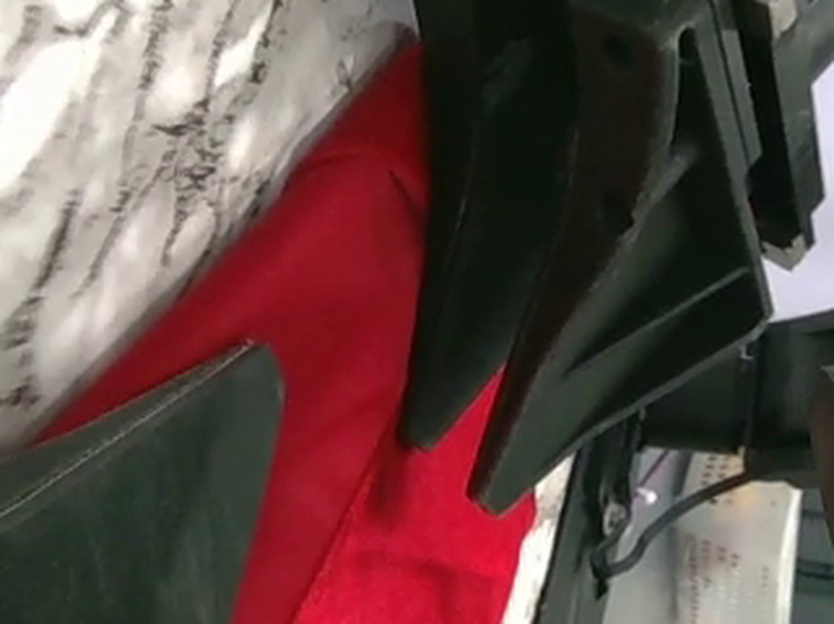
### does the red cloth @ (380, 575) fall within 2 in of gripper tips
No

